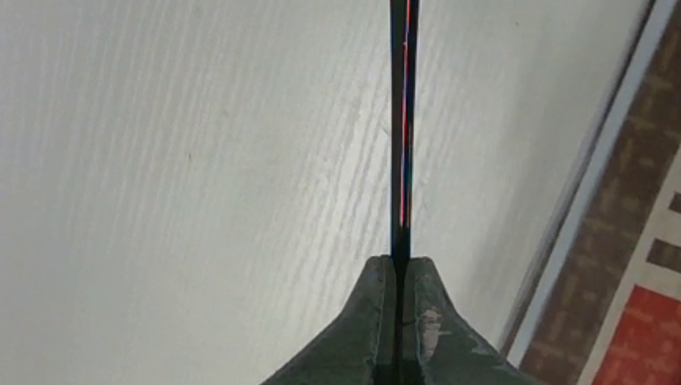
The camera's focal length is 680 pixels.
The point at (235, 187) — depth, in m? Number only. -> 0.264
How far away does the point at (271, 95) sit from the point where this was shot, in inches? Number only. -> 9.9
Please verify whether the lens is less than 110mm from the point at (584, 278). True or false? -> False.
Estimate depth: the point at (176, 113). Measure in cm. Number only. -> 26.3
